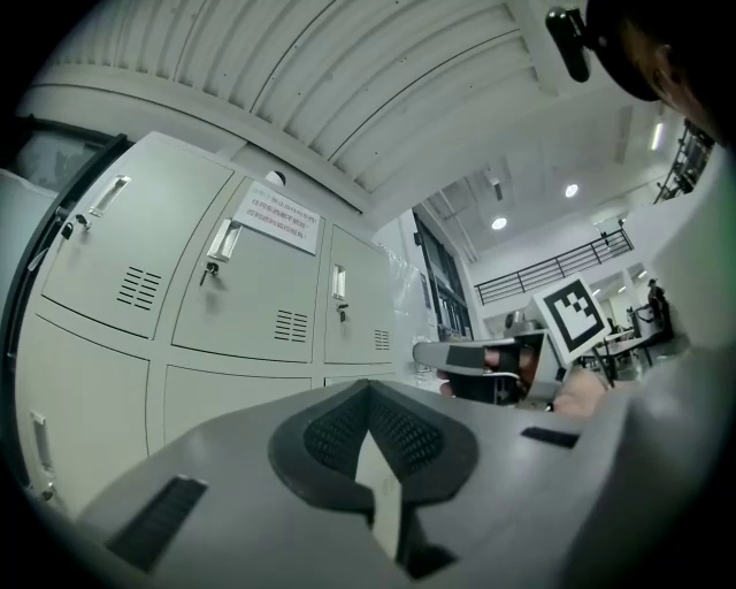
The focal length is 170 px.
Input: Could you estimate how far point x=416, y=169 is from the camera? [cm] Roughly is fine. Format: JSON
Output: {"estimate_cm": 118}
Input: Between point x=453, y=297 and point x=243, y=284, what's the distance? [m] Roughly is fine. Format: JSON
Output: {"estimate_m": 4.34}
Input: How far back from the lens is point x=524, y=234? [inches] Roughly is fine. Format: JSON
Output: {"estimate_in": 185}
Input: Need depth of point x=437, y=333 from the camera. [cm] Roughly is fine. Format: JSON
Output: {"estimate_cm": 198}
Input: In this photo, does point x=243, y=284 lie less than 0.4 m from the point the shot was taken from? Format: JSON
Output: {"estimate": true}
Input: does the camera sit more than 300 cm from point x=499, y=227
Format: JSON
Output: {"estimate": true}
